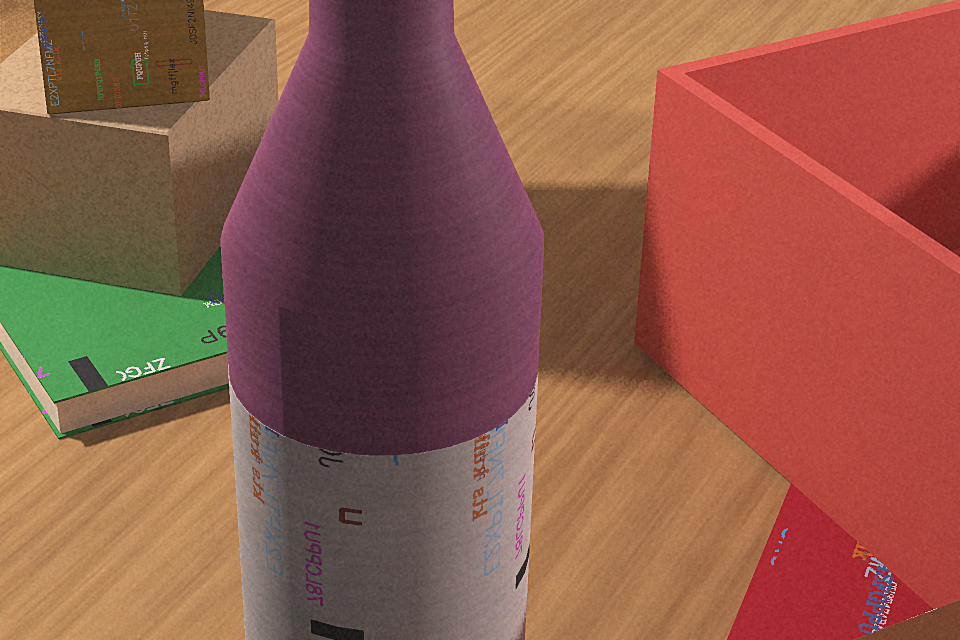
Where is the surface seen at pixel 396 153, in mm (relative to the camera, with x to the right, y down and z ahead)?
(-18, -36, 384)

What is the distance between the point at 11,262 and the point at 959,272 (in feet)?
1.253

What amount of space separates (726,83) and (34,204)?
27.3 centimetres

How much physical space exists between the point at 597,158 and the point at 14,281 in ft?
0.936

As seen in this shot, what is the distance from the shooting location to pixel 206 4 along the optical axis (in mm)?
998

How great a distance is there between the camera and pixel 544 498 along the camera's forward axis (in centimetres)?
63.7

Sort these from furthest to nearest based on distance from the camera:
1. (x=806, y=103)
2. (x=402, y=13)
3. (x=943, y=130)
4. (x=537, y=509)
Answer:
(x=943, y=130) > (x=806, y=103) > (x=537, y=509) > (x=402, y=13)

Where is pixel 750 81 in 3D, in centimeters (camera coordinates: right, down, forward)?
(10.1, -8.9, 67.0)

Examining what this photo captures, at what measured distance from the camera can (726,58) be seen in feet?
2.173

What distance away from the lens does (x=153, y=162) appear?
2.230 ft

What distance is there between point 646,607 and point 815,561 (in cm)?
6.3

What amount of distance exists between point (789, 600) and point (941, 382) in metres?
0.091

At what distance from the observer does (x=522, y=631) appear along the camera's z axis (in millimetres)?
477

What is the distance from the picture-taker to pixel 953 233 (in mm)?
775

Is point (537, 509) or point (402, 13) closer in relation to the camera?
point (402, 13)

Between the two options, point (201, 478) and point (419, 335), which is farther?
point (201, 478)

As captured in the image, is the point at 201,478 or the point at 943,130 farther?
the point at 943,130

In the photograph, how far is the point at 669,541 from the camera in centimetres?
61.9

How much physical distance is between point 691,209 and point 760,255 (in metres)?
0.041

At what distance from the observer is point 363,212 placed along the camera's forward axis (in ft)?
1.266

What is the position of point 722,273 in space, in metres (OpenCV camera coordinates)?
(0.088, -0.017, 0.649)

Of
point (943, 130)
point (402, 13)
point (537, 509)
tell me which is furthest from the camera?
point (943, 130)

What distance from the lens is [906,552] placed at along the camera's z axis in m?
0.595
